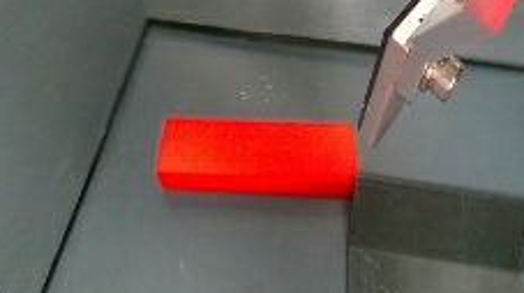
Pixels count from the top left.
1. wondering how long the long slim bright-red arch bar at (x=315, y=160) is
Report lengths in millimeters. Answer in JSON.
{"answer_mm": 148}
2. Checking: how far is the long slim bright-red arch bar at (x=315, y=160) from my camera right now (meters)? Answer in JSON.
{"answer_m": 0.271}
